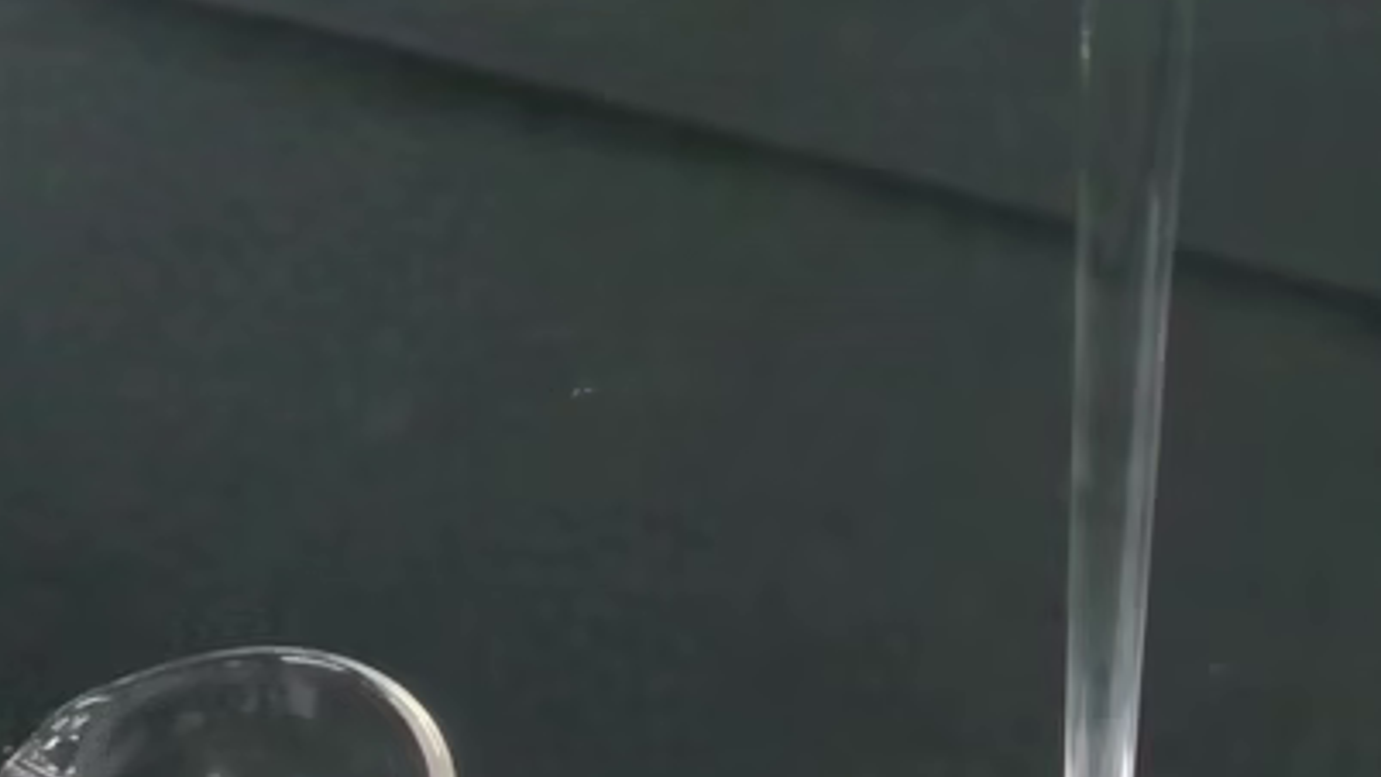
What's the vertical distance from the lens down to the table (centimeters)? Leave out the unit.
36.1
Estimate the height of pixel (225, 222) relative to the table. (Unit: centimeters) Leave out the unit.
0.0
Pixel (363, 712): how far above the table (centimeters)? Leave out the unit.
9.2
